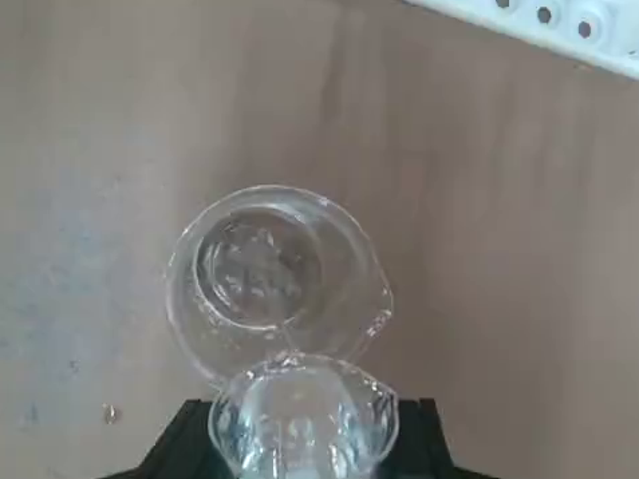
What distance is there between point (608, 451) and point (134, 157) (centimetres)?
Somewhere around 34.4 cm.
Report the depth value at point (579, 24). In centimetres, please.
The camera is 29.7 cm from point (579, 24).
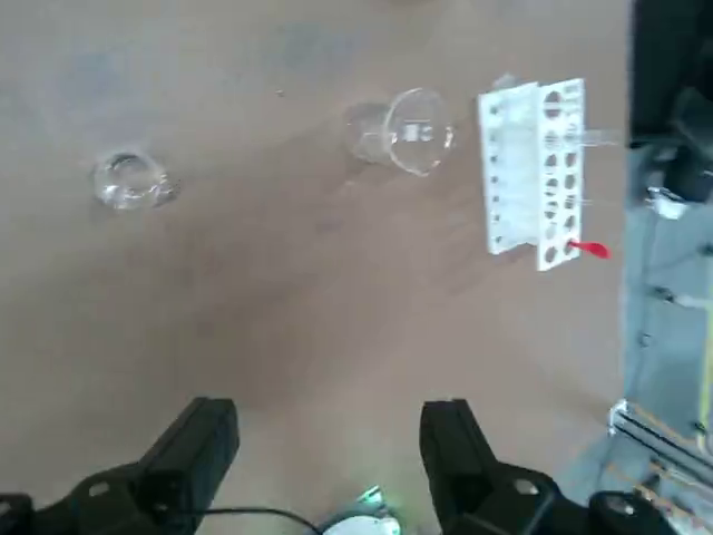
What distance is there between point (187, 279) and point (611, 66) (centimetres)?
Somewhere around 66.7 cm.
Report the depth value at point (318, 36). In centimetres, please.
The camera is 44.1 cm from point (318, 36).
